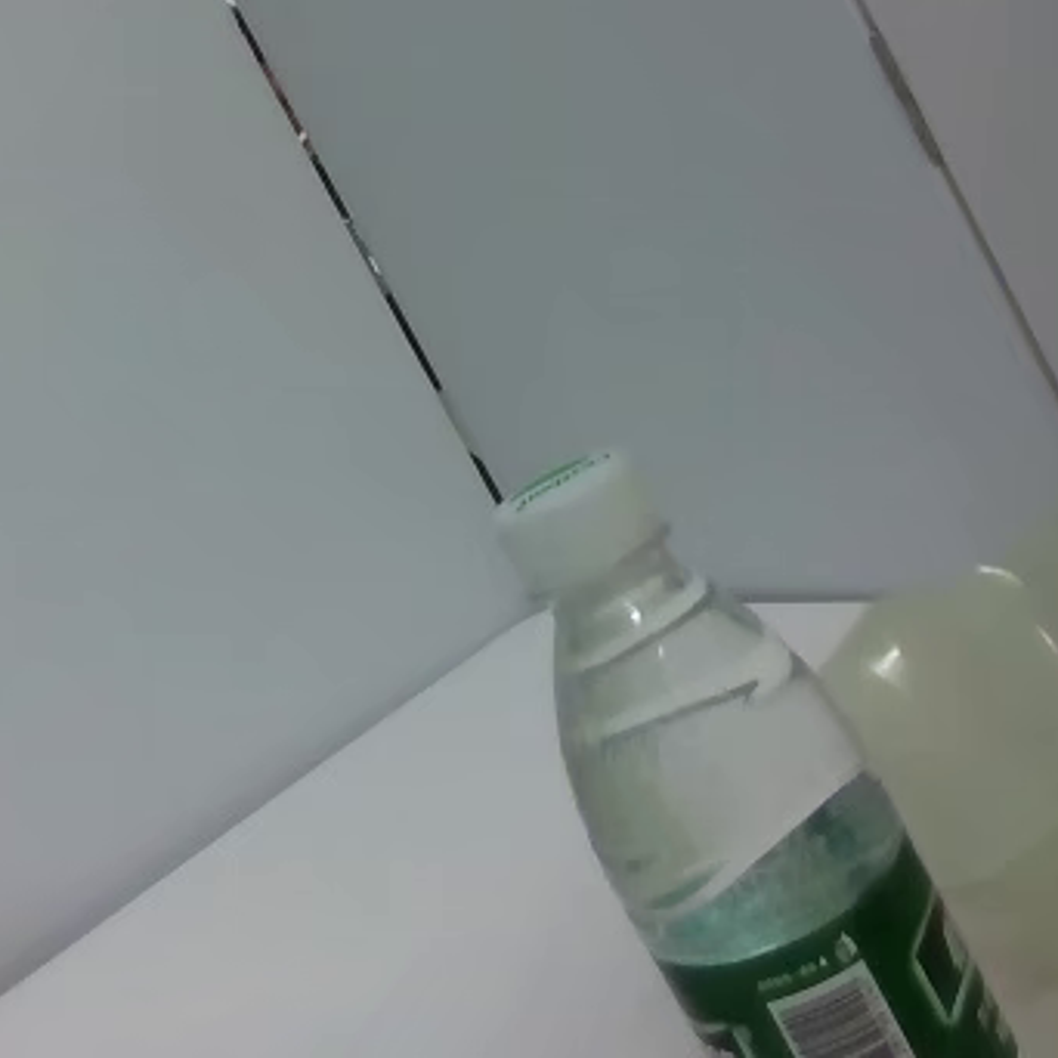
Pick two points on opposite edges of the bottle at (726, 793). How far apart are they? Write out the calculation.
Physical span ≈ 5.7 cm
Opposite edges: (601, 859), (845, 732)
Span in pixels = √((845 - 601)² + (859 - 732)²) = 275 px
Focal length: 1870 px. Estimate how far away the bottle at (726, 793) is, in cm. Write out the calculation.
Distance = focal length × physical span / span in pixels = 1870 × 5.7 / 275 = 38.8 cm
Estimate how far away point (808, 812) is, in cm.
37.2
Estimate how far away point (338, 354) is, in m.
0.963
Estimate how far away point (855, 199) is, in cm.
65.1
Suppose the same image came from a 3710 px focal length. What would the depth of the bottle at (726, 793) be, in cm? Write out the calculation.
Distance = focal length × physical span / span in pixels = 3710 × 5.7 / 275 = 76.9 cm
